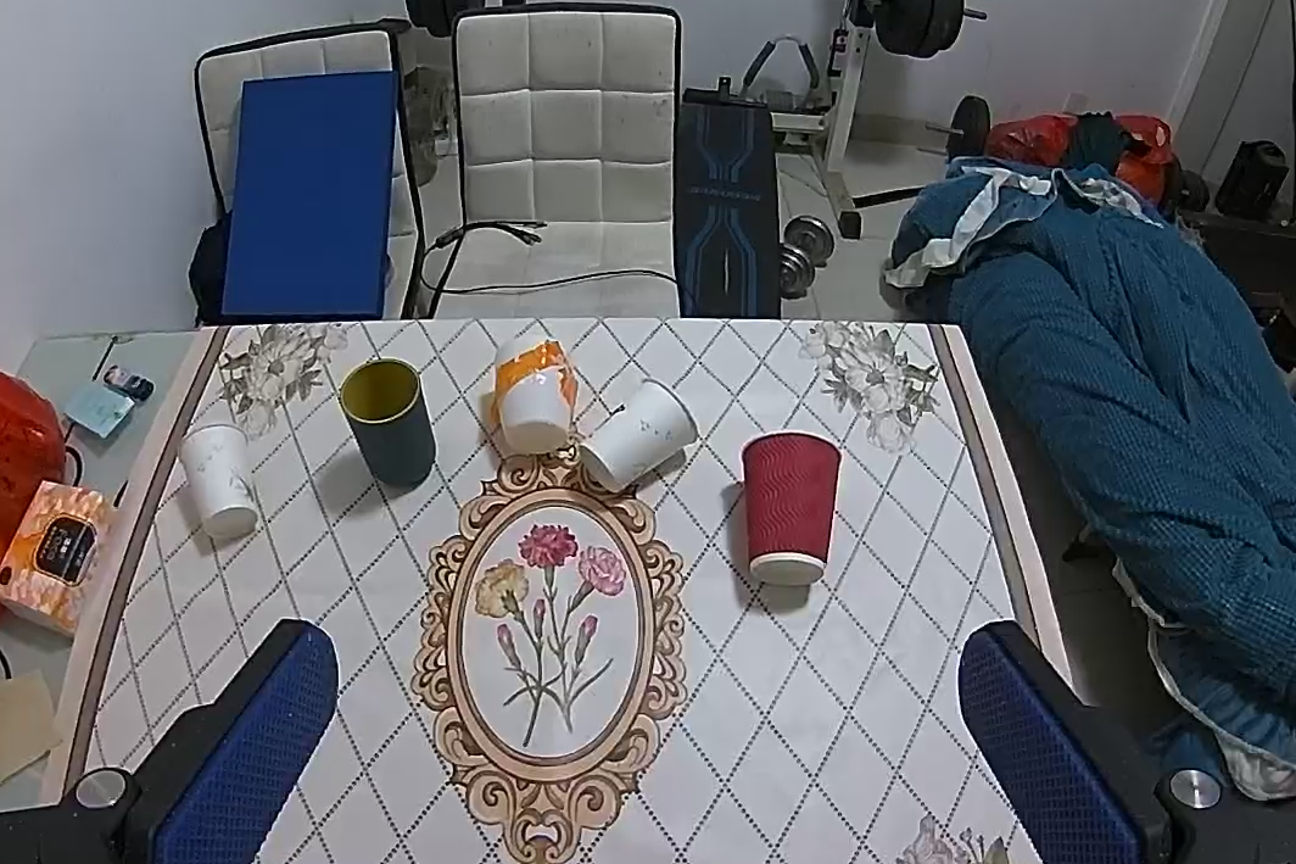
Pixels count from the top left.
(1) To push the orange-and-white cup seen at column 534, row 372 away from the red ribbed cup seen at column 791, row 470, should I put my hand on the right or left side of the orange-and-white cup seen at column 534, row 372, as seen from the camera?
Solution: Right
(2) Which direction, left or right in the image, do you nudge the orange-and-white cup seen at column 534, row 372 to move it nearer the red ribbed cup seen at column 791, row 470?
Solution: Right
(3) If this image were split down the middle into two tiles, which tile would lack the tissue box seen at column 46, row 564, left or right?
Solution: Right
